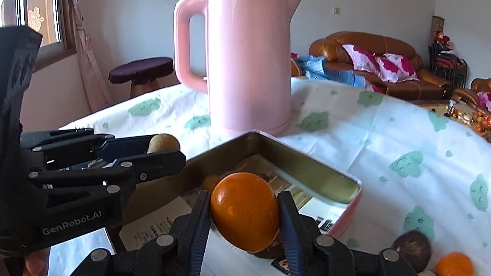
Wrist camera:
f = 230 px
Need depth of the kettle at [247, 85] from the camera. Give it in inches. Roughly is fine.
About 12 in from the camera.
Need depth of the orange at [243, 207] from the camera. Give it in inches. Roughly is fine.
About 4 in from the camera.
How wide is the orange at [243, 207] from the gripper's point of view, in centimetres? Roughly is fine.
Roughly 3 cm.
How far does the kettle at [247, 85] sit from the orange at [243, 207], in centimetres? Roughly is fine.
24 cm
